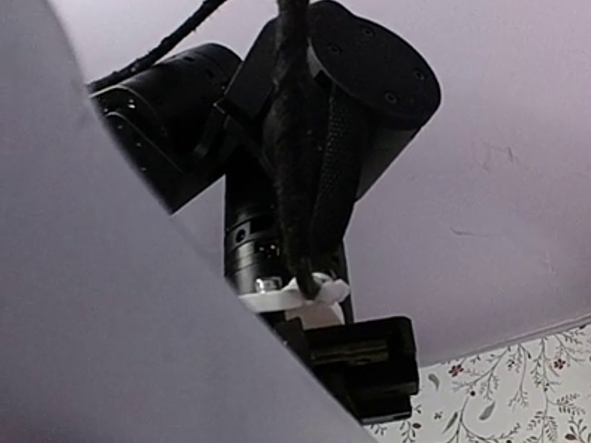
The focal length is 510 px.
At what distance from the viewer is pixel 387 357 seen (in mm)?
180

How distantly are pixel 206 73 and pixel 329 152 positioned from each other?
0.101m

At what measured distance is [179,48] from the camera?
54.7 cm

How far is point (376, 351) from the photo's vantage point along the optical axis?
0.589ft

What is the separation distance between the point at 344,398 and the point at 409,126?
9.8 centimetres

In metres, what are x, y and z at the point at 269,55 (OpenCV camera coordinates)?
(-0.011, -0.063, 0.186)

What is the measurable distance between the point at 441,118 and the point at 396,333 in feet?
1.285

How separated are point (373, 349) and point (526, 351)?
0.423 meters

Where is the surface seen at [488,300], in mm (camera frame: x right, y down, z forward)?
(241, 98, 598)

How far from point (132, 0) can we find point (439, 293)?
510mm

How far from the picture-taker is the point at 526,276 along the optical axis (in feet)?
1.878

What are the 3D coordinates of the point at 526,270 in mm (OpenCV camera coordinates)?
(278, 59, 569)

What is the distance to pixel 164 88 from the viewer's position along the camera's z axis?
23.0 cm

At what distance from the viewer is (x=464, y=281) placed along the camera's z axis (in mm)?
593

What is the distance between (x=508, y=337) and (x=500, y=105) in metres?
0.304

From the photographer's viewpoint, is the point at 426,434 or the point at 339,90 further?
the point at 426,434

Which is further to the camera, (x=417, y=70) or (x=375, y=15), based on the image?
(x=375, y=15)

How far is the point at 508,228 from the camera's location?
55.4cm

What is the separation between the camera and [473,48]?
47.7 cm

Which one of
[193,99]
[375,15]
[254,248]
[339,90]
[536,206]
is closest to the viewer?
[339,90]

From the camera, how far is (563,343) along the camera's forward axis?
1.630 feet

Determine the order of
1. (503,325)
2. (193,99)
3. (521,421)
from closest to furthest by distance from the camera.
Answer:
(193,99), (521,421), (503,325)

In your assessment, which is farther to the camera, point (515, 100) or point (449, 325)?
point (449, 325)
